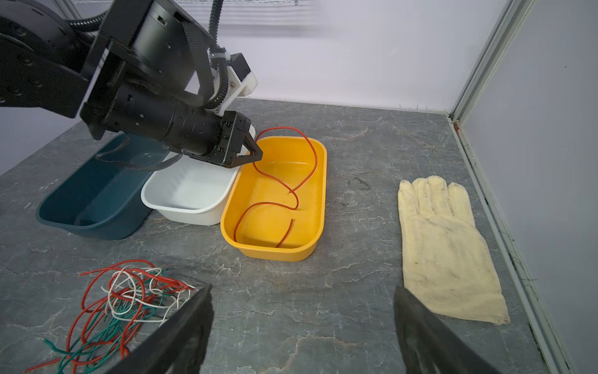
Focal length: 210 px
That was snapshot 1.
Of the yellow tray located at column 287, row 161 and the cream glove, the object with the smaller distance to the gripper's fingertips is the cream glove.
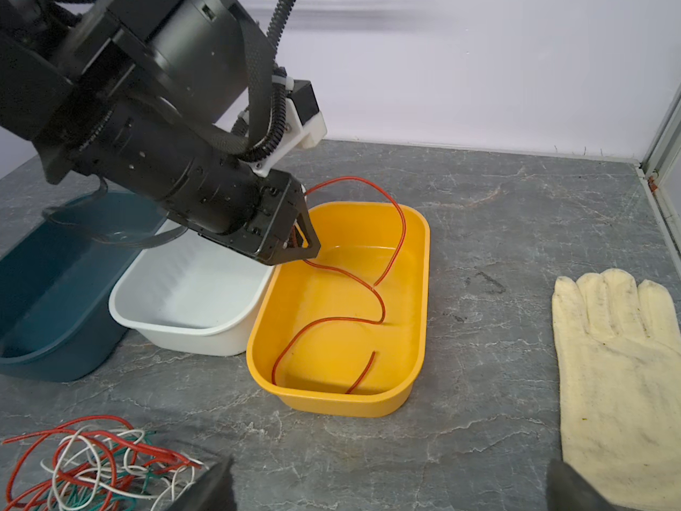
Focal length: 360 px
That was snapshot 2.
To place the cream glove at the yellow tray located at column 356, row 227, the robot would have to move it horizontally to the left in the image.
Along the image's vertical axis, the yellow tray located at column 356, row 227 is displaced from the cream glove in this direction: up.
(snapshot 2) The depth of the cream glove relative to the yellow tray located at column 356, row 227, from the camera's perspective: closer.
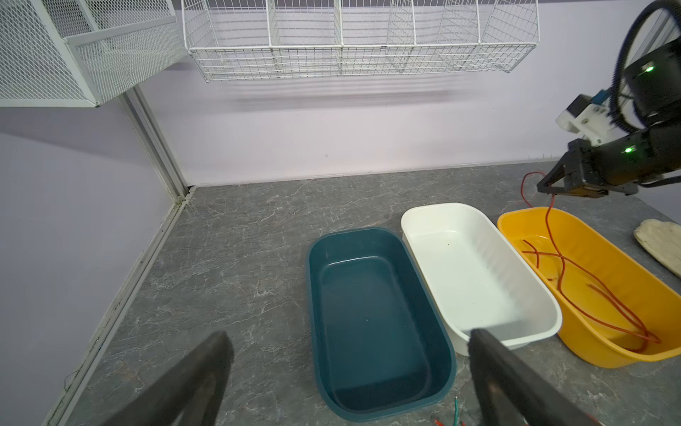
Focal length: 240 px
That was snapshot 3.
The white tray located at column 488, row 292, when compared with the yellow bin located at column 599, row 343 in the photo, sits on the left.
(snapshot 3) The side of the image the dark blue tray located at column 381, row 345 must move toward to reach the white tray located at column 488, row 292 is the right.
